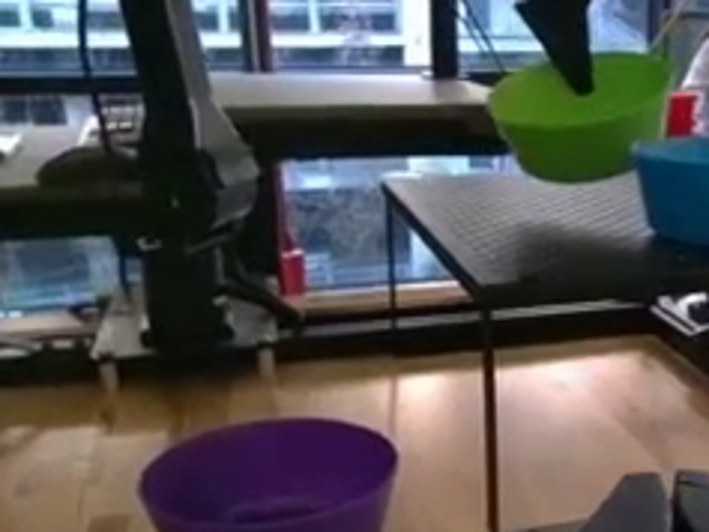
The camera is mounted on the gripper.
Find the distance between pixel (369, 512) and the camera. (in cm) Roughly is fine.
Around 45cm.
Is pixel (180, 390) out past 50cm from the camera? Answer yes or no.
Yes.
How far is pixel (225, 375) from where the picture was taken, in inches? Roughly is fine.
Around 29in.
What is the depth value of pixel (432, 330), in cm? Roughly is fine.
Around 77cm.
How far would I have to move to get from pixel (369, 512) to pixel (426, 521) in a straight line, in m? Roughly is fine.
Around 0.06m.
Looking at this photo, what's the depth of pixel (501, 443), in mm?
Around 587mm.
